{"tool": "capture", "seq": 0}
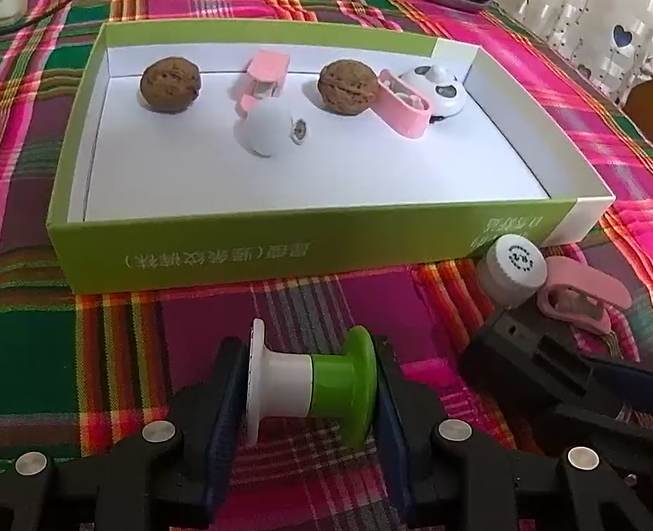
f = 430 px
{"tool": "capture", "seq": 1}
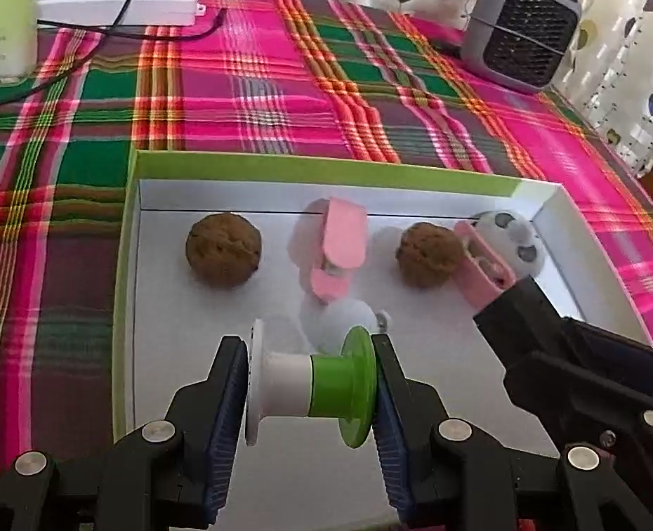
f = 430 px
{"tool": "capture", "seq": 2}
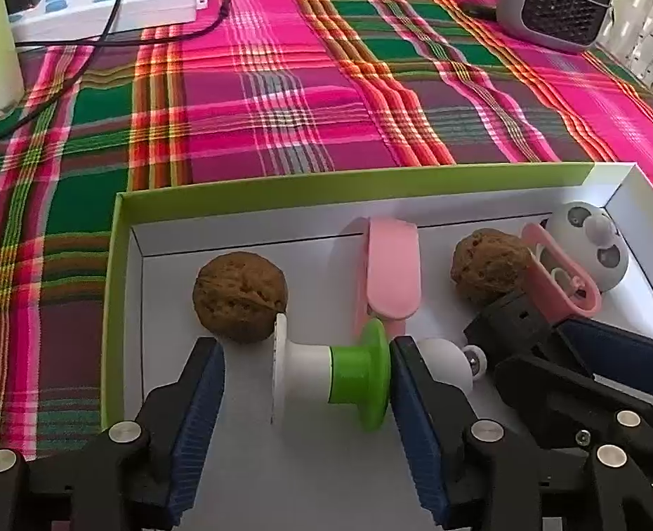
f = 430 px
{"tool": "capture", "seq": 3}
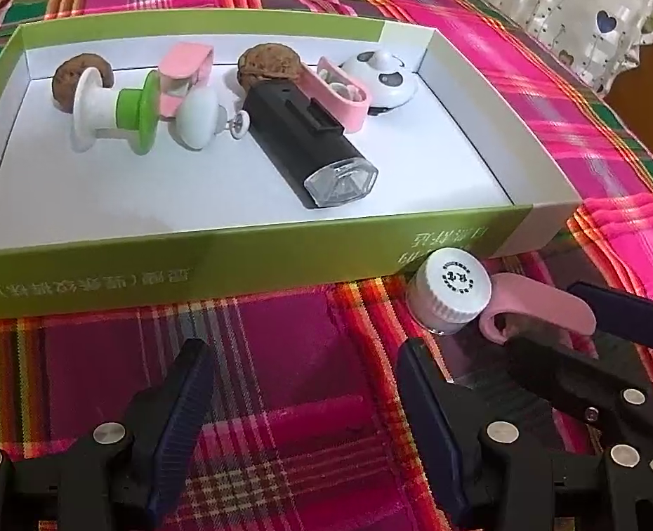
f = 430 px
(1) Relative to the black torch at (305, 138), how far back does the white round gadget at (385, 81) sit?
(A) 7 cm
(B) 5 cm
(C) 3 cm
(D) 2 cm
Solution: B
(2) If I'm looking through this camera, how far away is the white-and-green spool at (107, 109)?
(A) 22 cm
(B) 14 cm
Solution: B
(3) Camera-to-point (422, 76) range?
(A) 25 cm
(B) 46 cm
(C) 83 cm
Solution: A
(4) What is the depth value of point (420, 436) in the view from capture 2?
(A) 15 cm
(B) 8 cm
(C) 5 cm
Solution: B
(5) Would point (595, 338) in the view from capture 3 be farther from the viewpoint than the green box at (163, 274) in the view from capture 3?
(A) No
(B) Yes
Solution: B
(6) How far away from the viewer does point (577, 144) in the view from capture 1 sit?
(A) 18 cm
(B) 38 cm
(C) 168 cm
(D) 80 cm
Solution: B
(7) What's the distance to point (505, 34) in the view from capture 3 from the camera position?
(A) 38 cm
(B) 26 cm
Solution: A
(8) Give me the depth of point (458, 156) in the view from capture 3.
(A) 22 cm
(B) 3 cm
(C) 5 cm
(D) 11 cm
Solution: A
